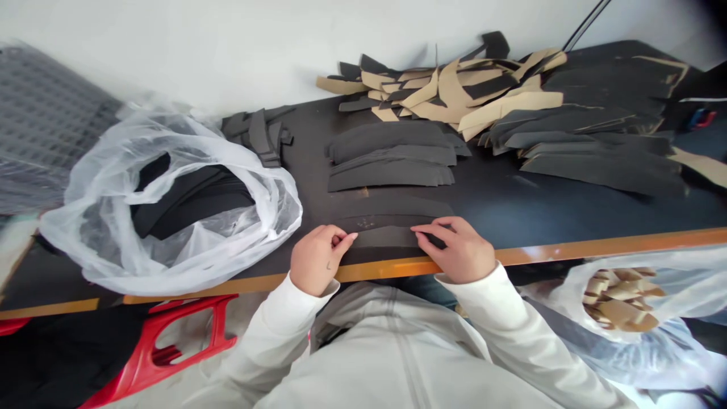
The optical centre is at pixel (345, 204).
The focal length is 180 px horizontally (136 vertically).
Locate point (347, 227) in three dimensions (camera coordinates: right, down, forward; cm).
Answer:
(0.4, 5.4, 32.1)

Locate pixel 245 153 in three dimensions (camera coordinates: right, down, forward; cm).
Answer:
(-21.3, -14.5, 38.4)

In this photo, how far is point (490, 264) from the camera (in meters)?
0.228

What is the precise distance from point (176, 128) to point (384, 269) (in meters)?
0.540

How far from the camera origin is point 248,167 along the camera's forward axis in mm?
376

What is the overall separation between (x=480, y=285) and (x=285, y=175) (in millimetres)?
372

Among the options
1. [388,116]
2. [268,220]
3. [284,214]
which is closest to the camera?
[268,220]

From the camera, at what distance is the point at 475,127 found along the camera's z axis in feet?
1.176

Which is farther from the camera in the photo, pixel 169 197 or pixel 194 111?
pixel 194 111

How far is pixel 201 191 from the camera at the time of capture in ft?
1.155

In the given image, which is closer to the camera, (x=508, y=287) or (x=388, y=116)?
(x=508, y=287)

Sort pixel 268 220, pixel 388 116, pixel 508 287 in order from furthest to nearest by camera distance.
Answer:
pixel 388 116 > pixel 268 220 > pixel 508 287

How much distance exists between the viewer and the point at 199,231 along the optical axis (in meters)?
0.353

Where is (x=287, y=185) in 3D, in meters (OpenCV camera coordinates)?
(-0.108, -0.048, 0.339)

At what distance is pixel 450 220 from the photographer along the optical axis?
0.262 m

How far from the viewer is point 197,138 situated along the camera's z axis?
1.106 ft

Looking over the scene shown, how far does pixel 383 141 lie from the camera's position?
0.331 metres

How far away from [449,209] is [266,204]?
0.319m

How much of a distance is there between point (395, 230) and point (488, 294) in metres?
0.147

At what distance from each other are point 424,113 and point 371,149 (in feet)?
0.689

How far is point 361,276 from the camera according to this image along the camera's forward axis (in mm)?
291

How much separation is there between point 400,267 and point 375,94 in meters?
0.531
